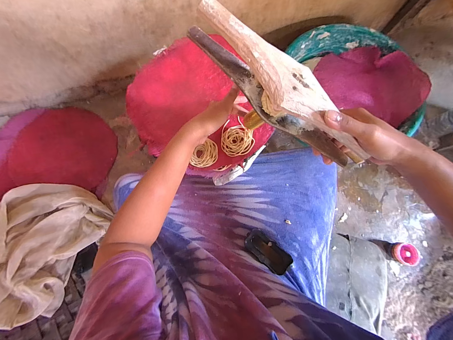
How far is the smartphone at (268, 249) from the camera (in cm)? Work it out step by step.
Edge pixels: (247, 235), (288, 268)
Actual size across the line of sight ≈ 12.3 cm
Size in the image = √((288 - 247)² + (268 - 235)²) = 53 px
Focal length ≈ 200 px
Depth = focal length · actual size / size in the image = 200 · 12.3 / 53 = 46.4 cm
